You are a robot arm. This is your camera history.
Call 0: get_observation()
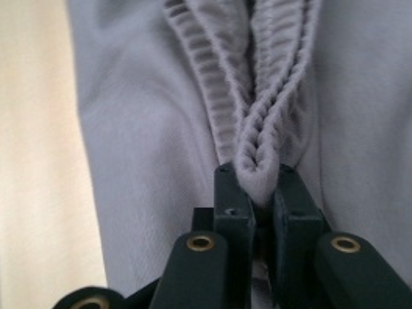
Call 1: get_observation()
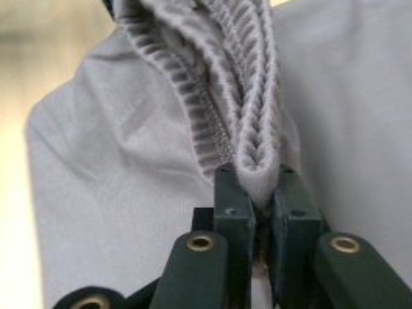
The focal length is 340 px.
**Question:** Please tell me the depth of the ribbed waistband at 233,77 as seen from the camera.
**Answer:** 4.6 inches

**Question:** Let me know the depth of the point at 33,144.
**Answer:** 9.9 inches

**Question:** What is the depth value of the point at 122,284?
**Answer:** 7.4 inches

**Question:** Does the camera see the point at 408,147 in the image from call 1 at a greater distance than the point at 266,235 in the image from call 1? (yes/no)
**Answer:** yes

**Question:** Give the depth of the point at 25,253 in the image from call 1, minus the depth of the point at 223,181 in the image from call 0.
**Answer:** 4.6 inches

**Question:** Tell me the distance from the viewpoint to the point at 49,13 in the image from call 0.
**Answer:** 7.1 inches

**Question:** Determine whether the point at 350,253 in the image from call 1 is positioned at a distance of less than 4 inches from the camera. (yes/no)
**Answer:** yes

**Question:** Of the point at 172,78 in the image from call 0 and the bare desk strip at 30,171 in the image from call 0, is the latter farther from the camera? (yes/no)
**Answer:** yes

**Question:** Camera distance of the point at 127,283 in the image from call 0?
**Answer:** 3.8 inches

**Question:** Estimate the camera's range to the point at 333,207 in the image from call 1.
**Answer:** 7.4 inches

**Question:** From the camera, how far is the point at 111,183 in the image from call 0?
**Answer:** 4.5 inches

